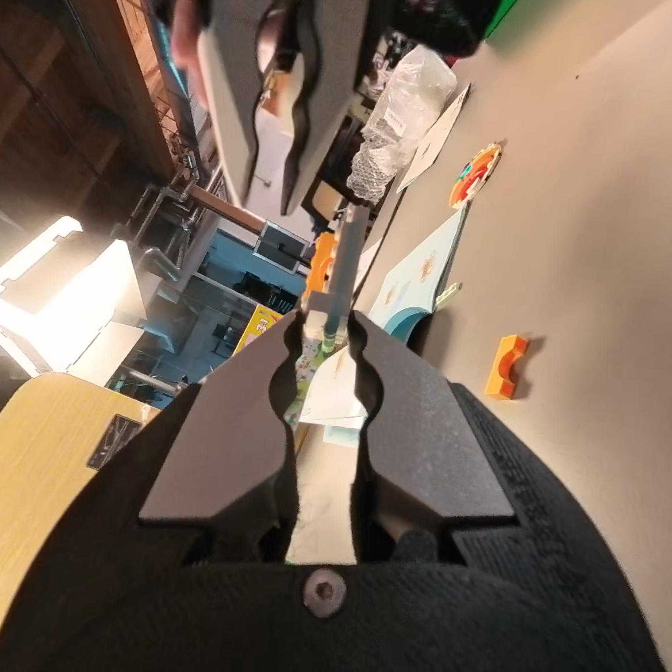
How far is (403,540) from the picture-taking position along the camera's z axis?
2.32 inches

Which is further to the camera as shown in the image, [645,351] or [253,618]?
[645,351]

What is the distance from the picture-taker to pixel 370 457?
74 mm

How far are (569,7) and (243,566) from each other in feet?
1.66

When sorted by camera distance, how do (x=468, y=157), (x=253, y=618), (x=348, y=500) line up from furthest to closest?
(x=468, y=157) → (x=348, y=500) → (x=253, y=618)

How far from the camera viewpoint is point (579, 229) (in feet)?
0.62

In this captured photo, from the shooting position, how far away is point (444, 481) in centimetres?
6.9

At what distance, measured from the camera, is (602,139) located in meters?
0.21

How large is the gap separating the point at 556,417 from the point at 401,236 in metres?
0.44

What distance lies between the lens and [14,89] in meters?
2.61

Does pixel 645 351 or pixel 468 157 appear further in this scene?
pixel 468 157

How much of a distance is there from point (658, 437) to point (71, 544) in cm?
15.3

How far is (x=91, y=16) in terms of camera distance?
2725 mm

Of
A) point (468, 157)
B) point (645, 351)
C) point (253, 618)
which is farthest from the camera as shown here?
point (468, 157)

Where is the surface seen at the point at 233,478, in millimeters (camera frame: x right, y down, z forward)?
(-20, 28, 69)

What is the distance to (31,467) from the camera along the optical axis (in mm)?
427

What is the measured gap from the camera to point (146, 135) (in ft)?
13.20

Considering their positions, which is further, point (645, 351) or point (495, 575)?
point (645, 351)

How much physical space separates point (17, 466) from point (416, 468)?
22.05 inches

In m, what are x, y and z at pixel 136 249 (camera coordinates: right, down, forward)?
(-2.650, -1.117, 4.715)

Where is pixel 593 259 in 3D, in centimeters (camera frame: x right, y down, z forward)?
(12.0, -3.4, 17.1)

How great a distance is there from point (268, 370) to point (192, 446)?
3.0cm

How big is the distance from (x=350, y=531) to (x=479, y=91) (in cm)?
57.4
